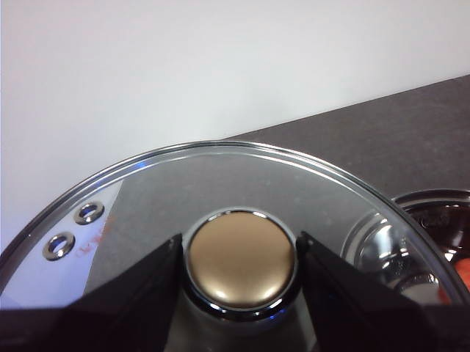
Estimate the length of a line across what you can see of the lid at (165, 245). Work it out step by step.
Physical span ≈ 21.8 cm
Opposite edges: (9, 245), (434, 245)
Apparent span = 434 − 9 = 425 px
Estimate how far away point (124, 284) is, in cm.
9.0
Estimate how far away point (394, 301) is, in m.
0.080
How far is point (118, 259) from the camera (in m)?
0.168
